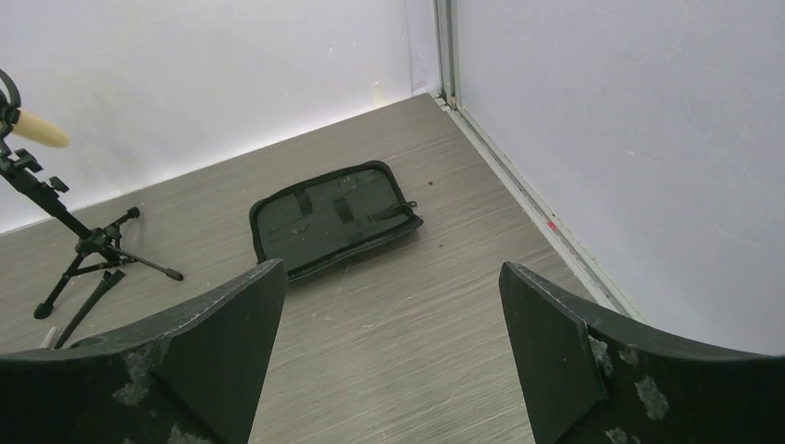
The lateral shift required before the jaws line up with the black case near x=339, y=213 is 7.6 cm left.
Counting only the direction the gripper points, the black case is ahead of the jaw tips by 28.6 cm.
